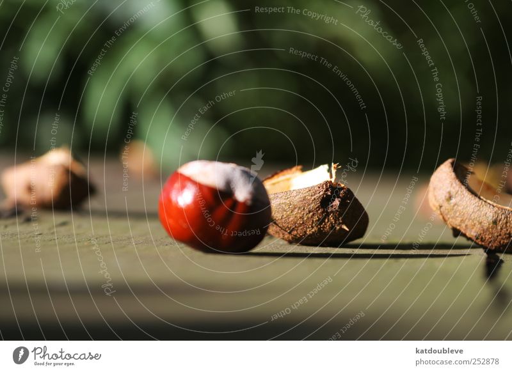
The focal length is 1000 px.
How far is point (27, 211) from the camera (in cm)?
33.9
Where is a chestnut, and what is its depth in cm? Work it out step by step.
Location: (215, 206)
Endpoints: (160, 196), (270, 219)
Span in pixels = √((270 - 160)² + (219 - 196)²) = 112 px
Real span ≈ 3.1 cm
Distance = focal length × real span / span in pixels = 1000 × 3.1 / 112 = 27.7 cm
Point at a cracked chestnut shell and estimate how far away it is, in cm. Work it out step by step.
Location: (314, 208)
Endpoints: (263, 183), (365, 228)
Span in pixels = √((365 - 263)² + (228 - 183)²) = 111 px
Real span ≈ 3.2 cm
Distance = focal length × real span / span in pixels = 1000 × 3.2 / 111 = 28.8 cm
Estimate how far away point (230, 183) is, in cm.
27.9
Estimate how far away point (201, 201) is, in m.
0.279
